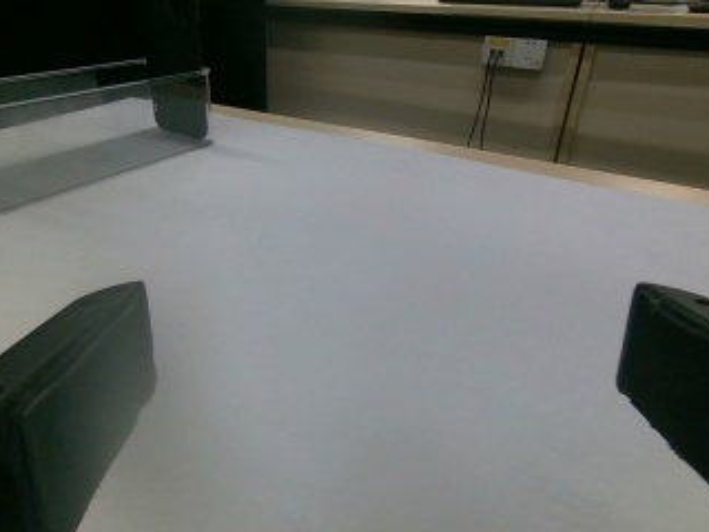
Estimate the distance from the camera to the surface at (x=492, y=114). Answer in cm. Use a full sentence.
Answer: Relative to the camera, the surface at (x=492, y=114) sits at a depth of 151.2 centimeters.
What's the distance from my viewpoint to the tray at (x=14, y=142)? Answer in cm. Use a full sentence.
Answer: From the viewpoint of this photo, the tray at (x=14, y=142) is 33.2 centimeters away.
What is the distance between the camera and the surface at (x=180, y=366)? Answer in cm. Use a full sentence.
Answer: The range from the camera to the surface at (x=180, y=366) is 21.7 centimeters.
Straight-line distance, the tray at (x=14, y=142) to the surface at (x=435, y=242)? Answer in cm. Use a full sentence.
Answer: The Euclidean distance from the tray at (x=14, y=142) to the surface at (x=435, y=242) measures 30.4 centimeters.
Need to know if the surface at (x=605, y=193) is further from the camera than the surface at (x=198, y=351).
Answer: yes
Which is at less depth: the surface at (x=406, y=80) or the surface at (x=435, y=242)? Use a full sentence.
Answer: From the camera's viewpoint, the closer of the surface at (x=406, y=80) and the surface at (x=435, y=242) is the surface at (x=435, y=242).
